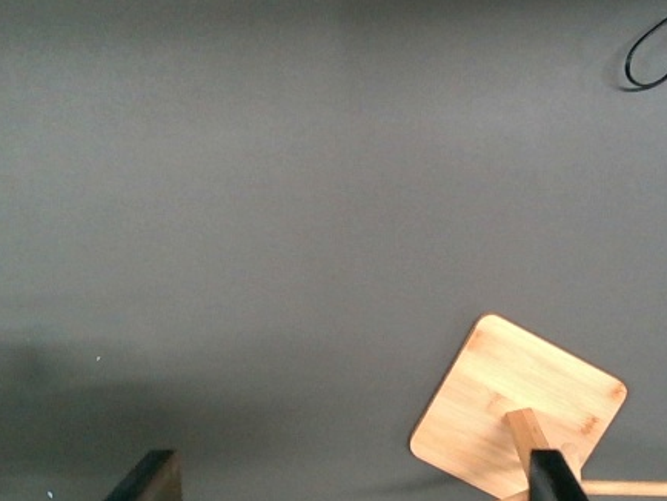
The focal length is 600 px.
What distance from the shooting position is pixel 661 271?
538mm

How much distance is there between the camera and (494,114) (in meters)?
0.539

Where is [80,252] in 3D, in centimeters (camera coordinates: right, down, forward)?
(-24.6, 0.3, 60.3)

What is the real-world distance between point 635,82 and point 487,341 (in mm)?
274

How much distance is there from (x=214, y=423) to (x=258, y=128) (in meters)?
0.297

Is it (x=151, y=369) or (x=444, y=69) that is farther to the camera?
(x=151, y=369)

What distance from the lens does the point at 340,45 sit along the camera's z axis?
0.549m

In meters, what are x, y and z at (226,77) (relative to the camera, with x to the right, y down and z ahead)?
(-0.098, -0.161, 0.565)

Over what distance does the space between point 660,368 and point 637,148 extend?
21.3 cm

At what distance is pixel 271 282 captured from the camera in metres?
0.584

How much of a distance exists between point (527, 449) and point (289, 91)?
38.3cm

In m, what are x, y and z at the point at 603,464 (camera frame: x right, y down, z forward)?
(0.269, 0.214, 0.567)

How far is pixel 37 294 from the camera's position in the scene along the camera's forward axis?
61.4 cm

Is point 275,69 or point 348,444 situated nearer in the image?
point 275,69

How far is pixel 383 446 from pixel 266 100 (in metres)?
0.356

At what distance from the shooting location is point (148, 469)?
0.464ft

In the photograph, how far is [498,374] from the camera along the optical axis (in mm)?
557

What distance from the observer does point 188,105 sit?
0.572 meters

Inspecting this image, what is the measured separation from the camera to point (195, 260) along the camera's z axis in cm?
59.0

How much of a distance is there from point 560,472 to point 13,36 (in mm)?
626

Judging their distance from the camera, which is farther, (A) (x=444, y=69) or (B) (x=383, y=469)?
(B) (x=383, y=469)

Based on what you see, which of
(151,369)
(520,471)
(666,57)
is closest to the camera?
(666,57)

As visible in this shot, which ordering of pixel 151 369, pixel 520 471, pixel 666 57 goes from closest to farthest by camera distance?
pixel 666 57
pixel 520 471
pixel 151 369
